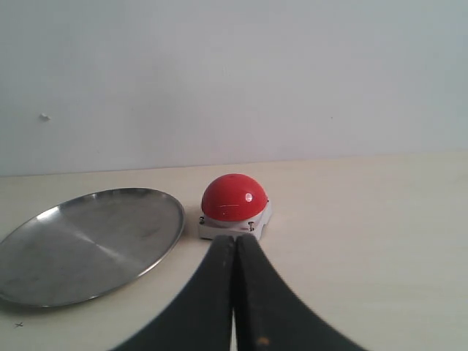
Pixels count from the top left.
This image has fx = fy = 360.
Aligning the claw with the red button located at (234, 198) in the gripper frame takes 6 mm right and 136 mm down.
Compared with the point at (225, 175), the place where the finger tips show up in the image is lower.
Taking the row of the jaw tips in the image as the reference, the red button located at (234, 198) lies above it.
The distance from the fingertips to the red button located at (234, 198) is 345 mm.
